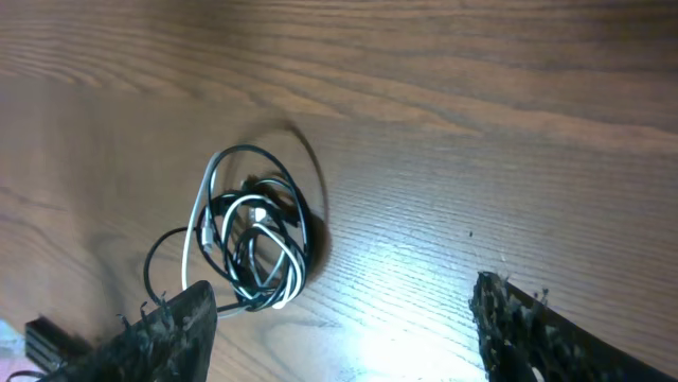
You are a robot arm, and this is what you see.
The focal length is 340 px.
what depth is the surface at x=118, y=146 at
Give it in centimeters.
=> 42.6 centimetres from the camera.
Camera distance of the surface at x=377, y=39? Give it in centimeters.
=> About 26.5 centimetres from the camera.
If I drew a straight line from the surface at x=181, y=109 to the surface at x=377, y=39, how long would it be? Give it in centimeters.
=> About 22.6 centimetres, straight-line.
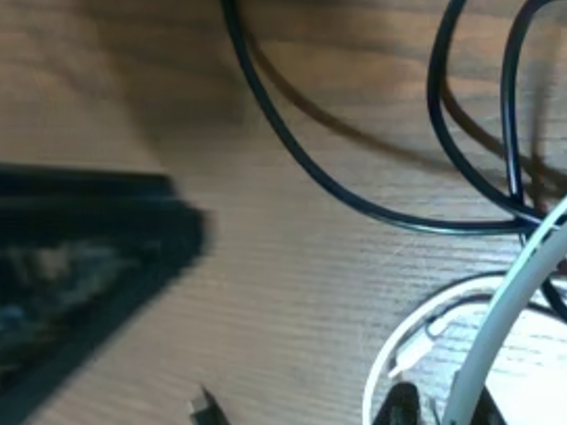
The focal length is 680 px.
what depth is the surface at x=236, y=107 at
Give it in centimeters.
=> 27.7 centimetres from the camera.
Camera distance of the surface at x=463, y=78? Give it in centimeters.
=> About 21.7 centimetres from the camera.
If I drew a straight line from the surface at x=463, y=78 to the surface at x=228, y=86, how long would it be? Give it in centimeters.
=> About 10.1 centimetres, straight-line.
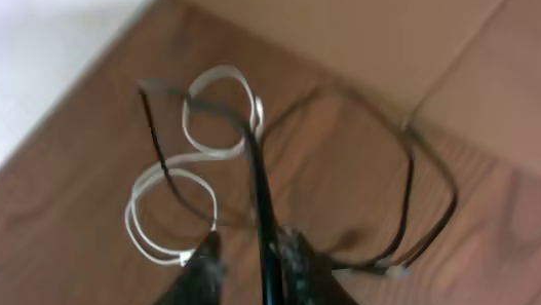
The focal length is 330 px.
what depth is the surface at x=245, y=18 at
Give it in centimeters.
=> 45.5 centimetres from the camera.
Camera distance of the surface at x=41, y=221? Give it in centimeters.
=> About 40.8 centimetres from the camera.
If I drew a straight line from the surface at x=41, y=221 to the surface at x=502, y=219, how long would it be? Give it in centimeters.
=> About 54.8 centimetres, straight-line.
